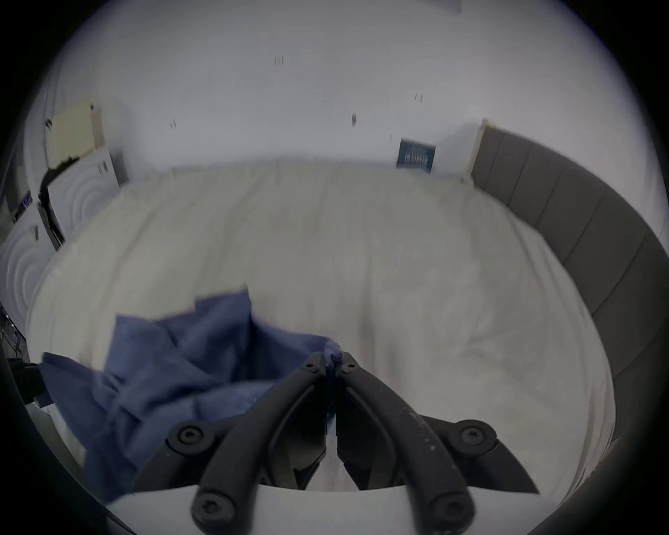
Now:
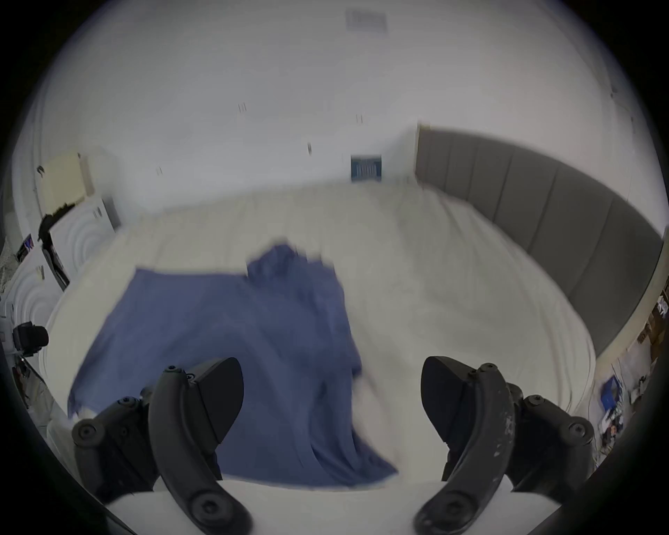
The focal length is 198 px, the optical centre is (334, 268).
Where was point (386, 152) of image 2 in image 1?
[442, 143]
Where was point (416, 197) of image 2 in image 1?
[479, 207]
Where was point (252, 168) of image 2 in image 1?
[281, 133]
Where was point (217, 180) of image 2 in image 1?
[238, 141]
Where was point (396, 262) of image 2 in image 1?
[475, 308]
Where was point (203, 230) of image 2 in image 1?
[204, 200]
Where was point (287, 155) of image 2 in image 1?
[326, 123]
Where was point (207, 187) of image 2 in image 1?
[225, 148]
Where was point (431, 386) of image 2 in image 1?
on the gripper
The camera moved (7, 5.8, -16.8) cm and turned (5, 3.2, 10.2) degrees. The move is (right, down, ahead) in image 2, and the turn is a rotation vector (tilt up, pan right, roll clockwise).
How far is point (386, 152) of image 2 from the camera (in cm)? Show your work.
Match in image 1: (442, 143)
Lens distortion: too large to triangulate
Estimated depth ≈ 98.0 cm
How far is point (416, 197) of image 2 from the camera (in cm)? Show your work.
Match in image 1: (479, 207)
Lens distortion: too large to triangulate
Estimated depth ≈ 71.1 cm
